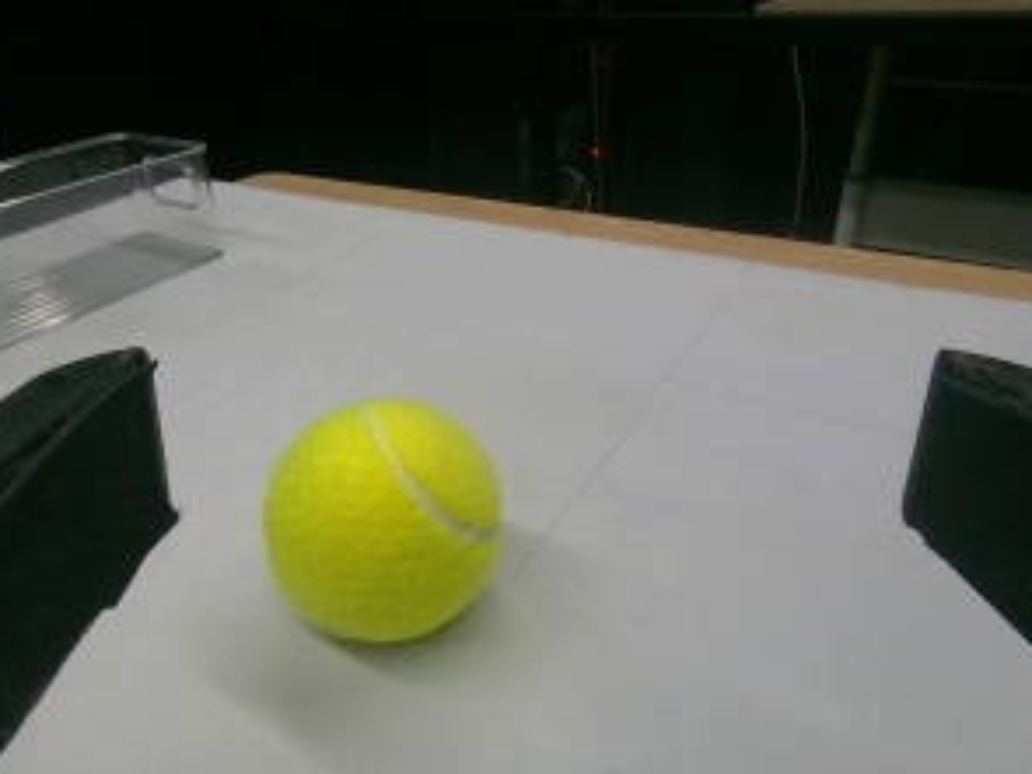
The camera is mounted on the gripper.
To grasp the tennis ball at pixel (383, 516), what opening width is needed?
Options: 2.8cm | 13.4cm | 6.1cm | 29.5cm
6.1cm
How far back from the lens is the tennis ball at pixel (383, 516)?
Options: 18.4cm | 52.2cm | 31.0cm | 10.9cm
18.4cm
